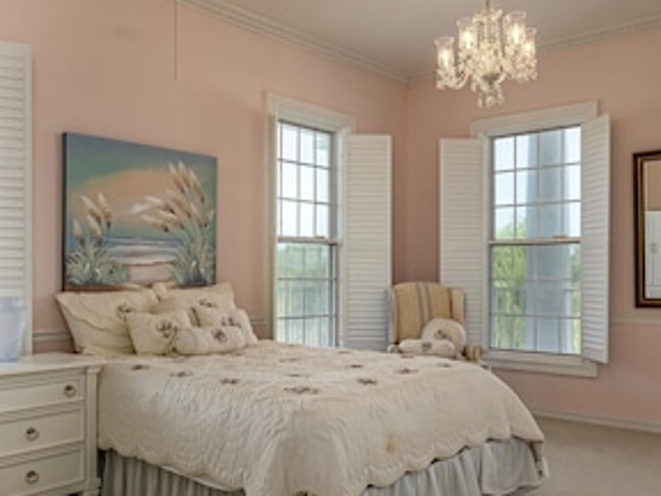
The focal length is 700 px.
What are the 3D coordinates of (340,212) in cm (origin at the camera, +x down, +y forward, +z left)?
(-28, 571, -7)

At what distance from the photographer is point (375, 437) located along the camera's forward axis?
269cm

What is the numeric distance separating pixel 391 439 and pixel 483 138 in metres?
3.76

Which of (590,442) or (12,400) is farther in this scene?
(590,442)

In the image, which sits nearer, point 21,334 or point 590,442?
point 21,334

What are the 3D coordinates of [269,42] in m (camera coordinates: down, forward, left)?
(-1.50, 5.16, 0.46)

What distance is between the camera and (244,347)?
3.96 meters

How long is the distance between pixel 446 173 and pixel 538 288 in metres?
1.22

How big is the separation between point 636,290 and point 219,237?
3.06m

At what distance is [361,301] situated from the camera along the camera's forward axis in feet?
18.6

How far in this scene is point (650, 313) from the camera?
16.8 feet

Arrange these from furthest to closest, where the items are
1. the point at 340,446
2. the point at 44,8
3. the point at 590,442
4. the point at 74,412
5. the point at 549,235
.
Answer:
the point at 549,235, the point at 590,442, the point at 44,8, the point at 74,412, the point at 340,446

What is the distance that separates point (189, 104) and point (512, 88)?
2.76m

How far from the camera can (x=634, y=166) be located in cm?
521

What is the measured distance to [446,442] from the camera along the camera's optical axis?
9.94ft

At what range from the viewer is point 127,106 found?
4176mm

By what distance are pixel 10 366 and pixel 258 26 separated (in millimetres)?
3036

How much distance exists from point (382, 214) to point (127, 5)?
8.37 ft

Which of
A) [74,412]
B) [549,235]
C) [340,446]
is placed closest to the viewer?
[340,446]

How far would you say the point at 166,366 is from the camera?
3298 mm

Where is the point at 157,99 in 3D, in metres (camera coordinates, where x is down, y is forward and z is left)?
(-0.92, 4.35, 1.09)

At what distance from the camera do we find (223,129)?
4.78 meters

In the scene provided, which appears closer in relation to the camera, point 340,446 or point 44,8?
point 340,446
